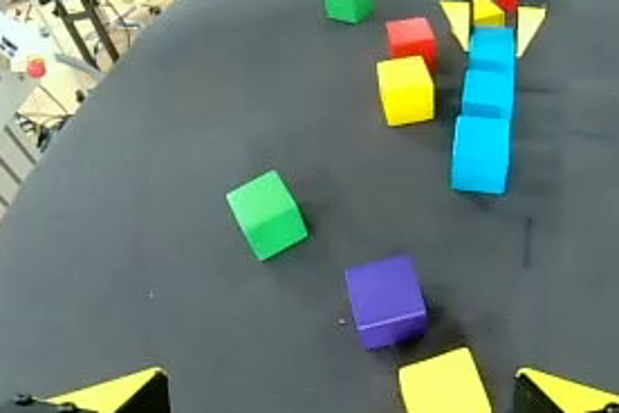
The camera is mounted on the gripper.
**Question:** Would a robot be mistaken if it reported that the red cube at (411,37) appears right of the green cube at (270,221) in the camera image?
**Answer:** no

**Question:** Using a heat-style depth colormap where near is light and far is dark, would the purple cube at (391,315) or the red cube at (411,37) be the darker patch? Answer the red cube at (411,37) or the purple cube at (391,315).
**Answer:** the red cube

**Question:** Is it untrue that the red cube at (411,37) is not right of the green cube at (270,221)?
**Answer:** yes

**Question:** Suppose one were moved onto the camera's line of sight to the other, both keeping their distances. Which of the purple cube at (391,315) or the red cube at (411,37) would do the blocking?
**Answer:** the purple cube

